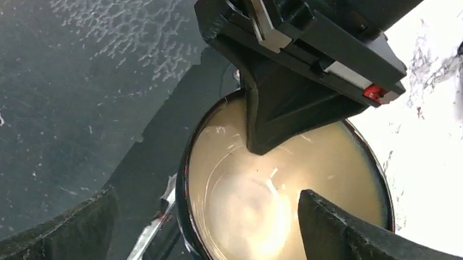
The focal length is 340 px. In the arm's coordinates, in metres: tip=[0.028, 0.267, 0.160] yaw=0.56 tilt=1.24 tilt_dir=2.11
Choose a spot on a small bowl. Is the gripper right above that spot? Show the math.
Small bowl: pixel (236, 194)
Going straight down, the gripper lands at: (205, 216)
Gap right in the picture ≈ 0.019 m
Gap up in the picture ≈ 0.015 m
Picture right, in the arm's axes = (cos(yaw), sin(yaw)) = (cos(0.56), sin(0.56)) = (0.847, 0.531)
Picture up, in the arm's axes = (-sin(yaw), cos(yaw)) = (-0.531, 0.847)
Move = gap right × picture right + gap up × picture up = 0.019 × (0.847, 0.531) + 0.015 × (-0.531, 0.847) = (0.008, 0.023) m
Target = tip + move = (0.028, 0.267) + (0.008, 0.023) = (0.036, 0.290) m
Length of the move = √(0.008² + 0.023²) = 0.024 m
Lined up (within 0.02 m)? 0.024 ≥ 0.02, so no
